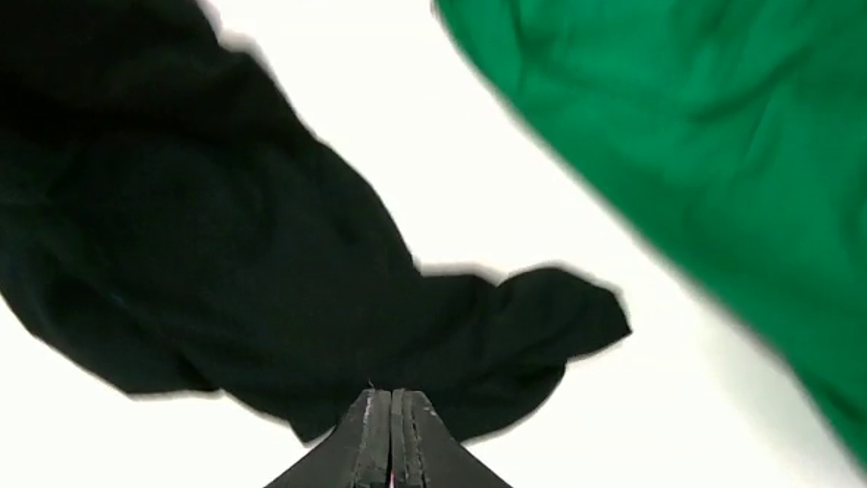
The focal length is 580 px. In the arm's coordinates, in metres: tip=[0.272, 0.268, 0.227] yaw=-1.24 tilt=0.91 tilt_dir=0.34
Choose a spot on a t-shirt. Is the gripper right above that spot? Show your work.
T-shirt: at (177, 252)
Where the gripper would land: (391, 403)
Offset right in the picture ≈ -0.115 m
Offset up in the picture ≈ 0.066 m
Picture right, in the arm's axes = (cos(yaw), sin(yaw)) = (cos(-1.24), sin(-1.24)) = (0.325, -0.946)
Picture up, in the arm's axes = (-sin(yaw), cos(yaw)) = (0.946, 0.325)
Move = offset right * picture right + offset up * picture up = -0.115 * (0.325, -0.946) + 0.066 * (0.946, 0.325) = (0.025, 0.130) m
Target = tip + move = (0.272, 0.268) + (0.025, 0.130) = (0.297, 0.398) m
Distance to move = sqrt(0.025^2 + 0.130^2) = 0.132 m
Lined up (within 0.02 m)? 0.132 >= 0.02, so no
